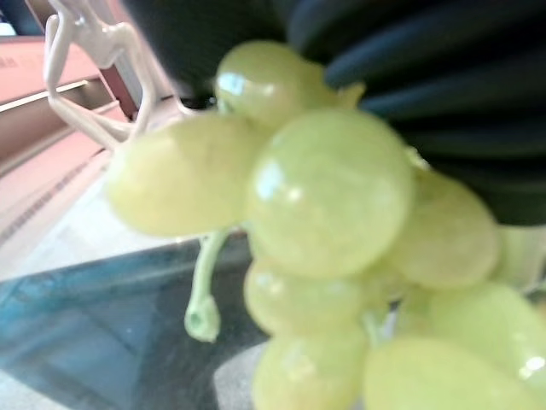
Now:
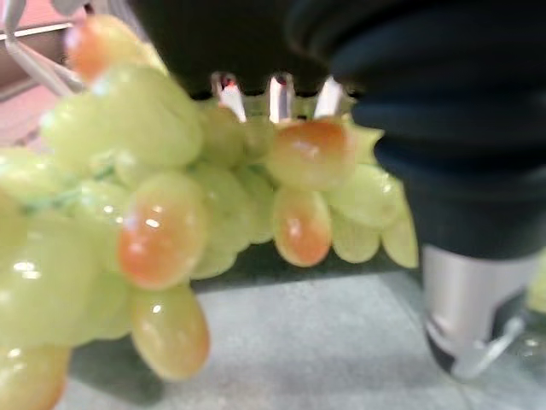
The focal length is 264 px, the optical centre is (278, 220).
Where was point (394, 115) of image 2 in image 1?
on the gripper
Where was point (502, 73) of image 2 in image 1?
on the gripper
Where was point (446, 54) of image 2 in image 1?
on the gripper
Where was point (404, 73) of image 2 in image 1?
on the gripper
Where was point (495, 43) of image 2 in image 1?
on the gripper
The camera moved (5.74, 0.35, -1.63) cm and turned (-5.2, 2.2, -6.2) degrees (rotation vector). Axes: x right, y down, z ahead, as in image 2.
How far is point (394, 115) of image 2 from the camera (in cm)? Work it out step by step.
Same point in image 1: it moves with the camera, so can't triangulate
Depth by eye ≈ 5.2 cm
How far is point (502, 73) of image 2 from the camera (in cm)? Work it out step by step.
Same point in image 1: it moves with the camera, so can't triangulate
Depth by eye ≈ 4.2 cm
